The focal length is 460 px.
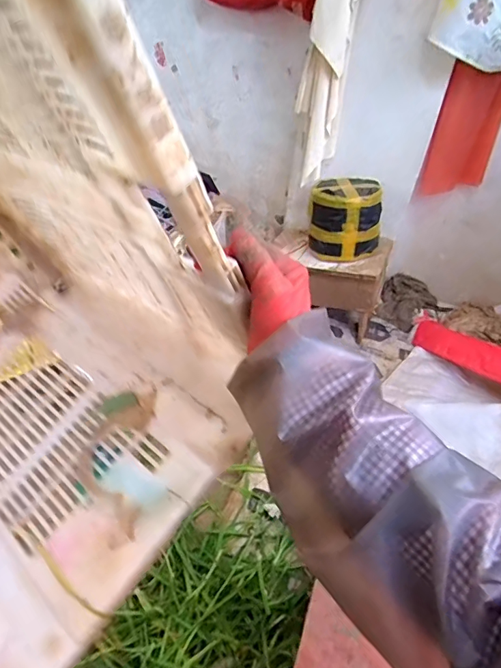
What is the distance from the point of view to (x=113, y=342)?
58.9 centimetres

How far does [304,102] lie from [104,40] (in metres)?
1.478

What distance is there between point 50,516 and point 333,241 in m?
1.284

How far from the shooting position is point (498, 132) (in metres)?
1.701

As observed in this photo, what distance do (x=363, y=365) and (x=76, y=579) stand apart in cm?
34.4

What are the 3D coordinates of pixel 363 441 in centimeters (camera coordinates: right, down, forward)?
(8.3, 7.9, 34.0)

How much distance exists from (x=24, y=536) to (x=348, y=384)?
0.385 m

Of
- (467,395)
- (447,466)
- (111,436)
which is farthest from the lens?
(467,395)

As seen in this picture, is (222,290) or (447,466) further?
(222,290)

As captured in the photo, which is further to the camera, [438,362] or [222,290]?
[438,362]

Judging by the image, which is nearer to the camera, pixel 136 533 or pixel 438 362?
pixel 136 533

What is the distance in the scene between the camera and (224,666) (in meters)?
0.687

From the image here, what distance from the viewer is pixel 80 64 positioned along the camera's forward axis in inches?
9.23

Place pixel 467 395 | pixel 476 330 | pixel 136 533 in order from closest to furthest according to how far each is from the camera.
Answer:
pixel 136 533 → pixel 467 395 → pixel 476 330

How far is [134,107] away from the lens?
0.239 meters

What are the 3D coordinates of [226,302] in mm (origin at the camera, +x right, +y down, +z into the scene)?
(-20, -26, 382)

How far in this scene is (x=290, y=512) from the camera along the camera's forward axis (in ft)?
1.286

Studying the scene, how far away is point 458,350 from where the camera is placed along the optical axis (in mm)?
1585

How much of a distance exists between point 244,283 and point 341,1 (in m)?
1.383

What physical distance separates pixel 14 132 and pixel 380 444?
38.6 centimetres

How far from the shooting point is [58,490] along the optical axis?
51.3 centimetres

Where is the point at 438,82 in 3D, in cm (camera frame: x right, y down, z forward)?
(60.4, -80.8, 148.6)

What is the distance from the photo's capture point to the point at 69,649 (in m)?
0.420
